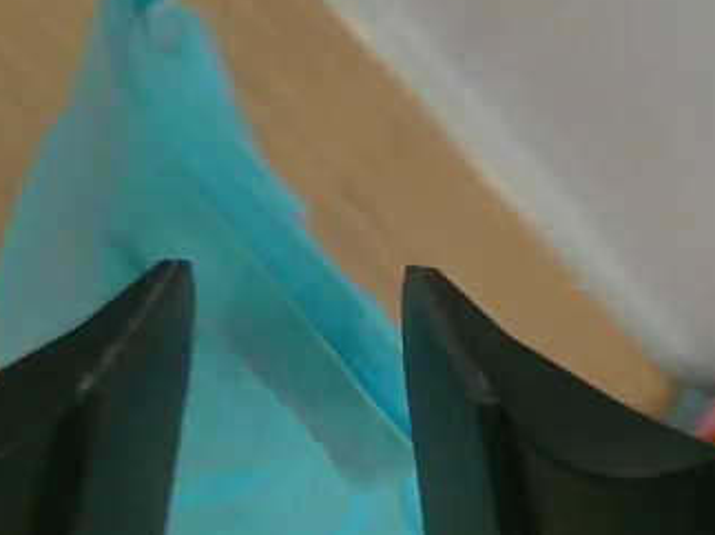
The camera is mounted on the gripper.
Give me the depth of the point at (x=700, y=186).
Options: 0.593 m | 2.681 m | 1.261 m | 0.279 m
0.593 m
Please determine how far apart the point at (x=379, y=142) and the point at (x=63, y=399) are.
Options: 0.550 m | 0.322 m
0.550 m
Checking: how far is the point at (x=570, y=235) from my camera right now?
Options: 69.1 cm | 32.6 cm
69.1 cm
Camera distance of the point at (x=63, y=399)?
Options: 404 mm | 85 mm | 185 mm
85 mm
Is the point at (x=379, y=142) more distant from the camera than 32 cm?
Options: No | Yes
Yes
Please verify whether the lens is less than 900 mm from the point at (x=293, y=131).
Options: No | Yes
Yes
